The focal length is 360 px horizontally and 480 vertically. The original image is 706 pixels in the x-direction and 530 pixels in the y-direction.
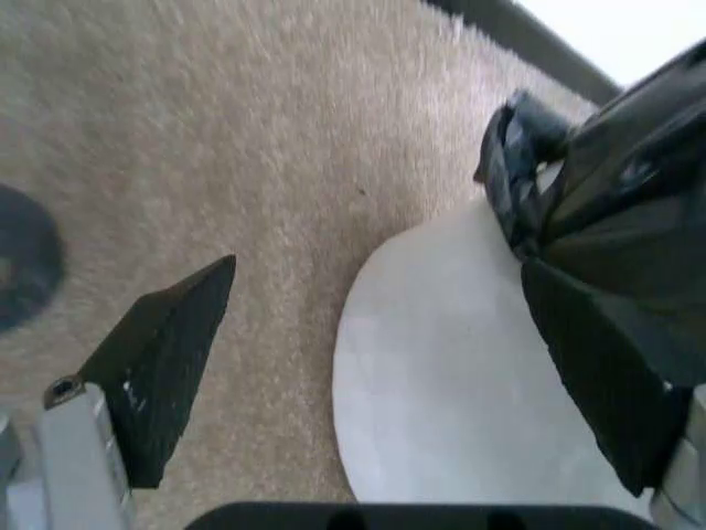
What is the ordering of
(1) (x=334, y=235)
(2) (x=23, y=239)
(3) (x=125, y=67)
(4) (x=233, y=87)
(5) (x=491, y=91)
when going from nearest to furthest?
1. (2) (x=23, y=239)
2. (3) (x=125, y=67)
3. (4) (x=233, y=87)
4. (1) (x=334, y=235)
5. (5) (x=491, y=91)

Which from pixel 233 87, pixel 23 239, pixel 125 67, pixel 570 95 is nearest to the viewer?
pixel 23 239

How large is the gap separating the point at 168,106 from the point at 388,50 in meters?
0.235

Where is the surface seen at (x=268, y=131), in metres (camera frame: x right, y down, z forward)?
(-0.064, -0.079, 0.275)

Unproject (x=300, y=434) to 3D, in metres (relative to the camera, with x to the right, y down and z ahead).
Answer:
(-0.038, 0.092, 0.264)

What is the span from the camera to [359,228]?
0.325 meters

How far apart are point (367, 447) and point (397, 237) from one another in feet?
0.397

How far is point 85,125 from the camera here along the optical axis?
0.199 m

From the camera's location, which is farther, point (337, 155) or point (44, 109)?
point (337, 155)

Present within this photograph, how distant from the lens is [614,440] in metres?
0.084

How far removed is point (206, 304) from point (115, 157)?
15.1 centimetres

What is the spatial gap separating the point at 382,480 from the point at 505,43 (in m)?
0.501

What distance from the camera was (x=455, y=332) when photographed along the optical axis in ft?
0.642

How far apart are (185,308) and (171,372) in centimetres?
1.3

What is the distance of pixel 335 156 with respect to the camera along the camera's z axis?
0.316 m

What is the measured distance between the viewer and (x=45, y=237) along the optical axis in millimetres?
182

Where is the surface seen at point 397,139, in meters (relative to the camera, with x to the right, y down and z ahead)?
(0.048, -0.100, 0.371)

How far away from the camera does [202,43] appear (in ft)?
0.811

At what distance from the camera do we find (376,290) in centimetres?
26.1

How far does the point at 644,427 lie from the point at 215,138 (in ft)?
0.823

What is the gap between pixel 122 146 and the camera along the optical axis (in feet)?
0.689

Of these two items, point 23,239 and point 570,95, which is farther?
point 570,95

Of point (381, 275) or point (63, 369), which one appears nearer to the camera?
point (63, 369)
